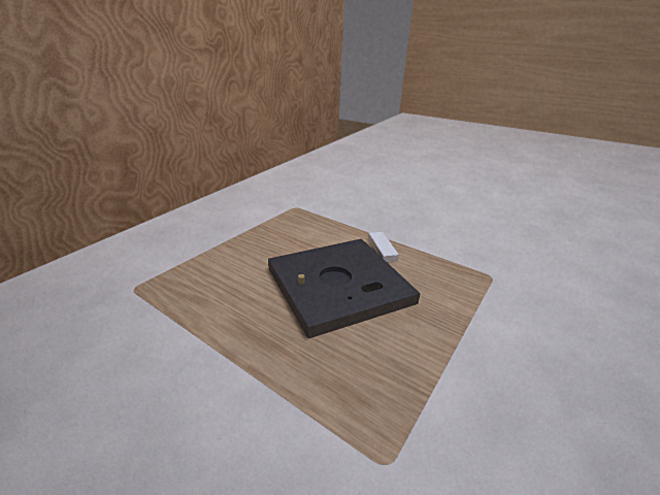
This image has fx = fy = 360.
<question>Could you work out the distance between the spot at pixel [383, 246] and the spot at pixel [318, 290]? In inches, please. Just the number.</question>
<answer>4</answer>
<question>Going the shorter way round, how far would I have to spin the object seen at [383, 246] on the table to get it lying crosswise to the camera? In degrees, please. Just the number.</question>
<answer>77</answer>
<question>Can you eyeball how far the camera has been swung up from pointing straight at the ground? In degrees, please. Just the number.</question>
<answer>59</answer>
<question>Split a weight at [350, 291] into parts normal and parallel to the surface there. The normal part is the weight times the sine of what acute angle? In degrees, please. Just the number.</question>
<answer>90</answer>
